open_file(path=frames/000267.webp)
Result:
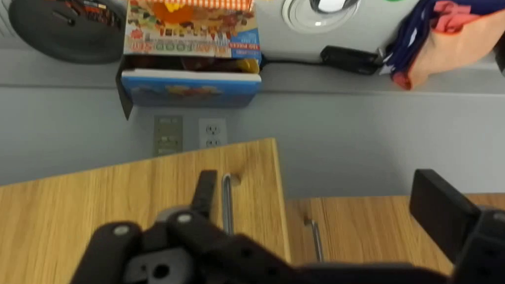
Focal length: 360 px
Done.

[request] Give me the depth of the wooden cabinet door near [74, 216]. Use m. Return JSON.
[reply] {"answer_m": 0.338}
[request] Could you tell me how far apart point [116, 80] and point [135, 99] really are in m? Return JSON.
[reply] {"answer_m": 0.132}
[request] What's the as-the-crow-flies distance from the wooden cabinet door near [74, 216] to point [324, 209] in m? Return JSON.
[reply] {"answer_m": 0.304}
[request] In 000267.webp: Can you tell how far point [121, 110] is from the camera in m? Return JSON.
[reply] {"answer_m": 0.929}
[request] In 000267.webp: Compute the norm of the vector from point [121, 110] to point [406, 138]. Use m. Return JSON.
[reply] {"answer_m": 0.779}
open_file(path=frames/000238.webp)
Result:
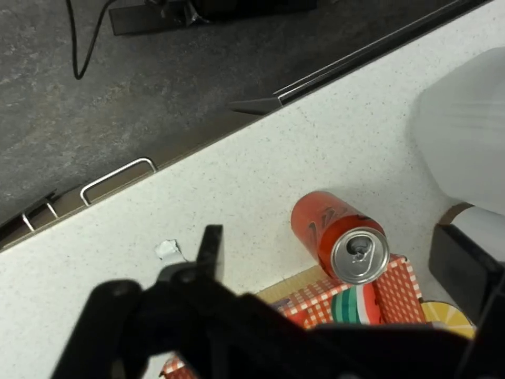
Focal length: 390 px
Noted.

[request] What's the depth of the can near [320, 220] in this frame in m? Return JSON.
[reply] {"answer_m": 0.370}
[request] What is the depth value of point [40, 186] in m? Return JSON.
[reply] {"answer_m": 1.237}
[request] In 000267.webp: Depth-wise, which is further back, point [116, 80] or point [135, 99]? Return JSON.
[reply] {"answer": "point [135, 99]"}
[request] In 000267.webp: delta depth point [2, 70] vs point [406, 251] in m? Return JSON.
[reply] {"answer_m": 0.450}
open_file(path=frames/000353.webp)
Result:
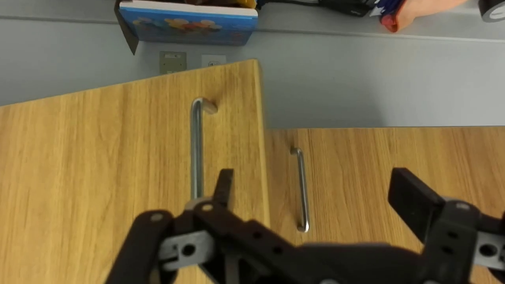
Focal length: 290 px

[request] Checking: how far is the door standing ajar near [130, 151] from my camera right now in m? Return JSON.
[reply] {"answer_m": 0.238}
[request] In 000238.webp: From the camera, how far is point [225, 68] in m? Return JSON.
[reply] {"answer_m": 1.244}
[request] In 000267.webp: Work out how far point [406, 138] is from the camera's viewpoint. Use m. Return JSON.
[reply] {"answer_m": 1.022}
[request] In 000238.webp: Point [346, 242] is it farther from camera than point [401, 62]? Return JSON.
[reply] {"answer": false}
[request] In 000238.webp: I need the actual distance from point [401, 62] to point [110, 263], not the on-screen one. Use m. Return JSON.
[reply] {"answer_m": 0.398}
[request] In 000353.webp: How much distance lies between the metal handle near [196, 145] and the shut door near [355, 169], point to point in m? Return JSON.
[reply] {"answer_m": 0.277}
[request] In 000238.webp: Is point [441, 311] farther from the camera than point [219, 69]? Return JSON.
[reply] {"answer": false}
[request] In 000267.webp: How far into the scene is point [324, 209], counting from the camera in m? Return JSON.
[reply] {"answer_m": 0.487}
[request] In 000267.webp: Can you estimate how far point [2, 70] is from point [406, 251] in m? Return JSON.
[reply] {"answer_m": 1.024}
